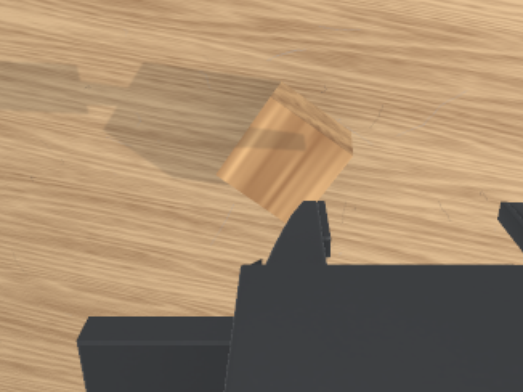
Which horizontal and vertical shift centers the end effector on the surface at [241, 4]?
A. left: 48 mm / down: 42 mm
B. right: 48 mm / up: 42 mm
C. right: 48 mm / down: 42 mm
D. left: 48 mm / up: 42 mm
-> D
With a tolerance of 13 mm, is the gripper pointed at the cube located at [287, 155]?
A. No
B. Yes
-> A
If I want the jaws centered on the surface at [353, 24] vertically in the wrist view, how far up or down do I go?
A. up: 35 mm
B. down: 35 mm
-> A
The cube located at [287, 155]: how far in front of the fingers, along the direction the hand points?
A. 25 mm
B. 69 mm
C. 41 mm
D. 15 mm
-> C
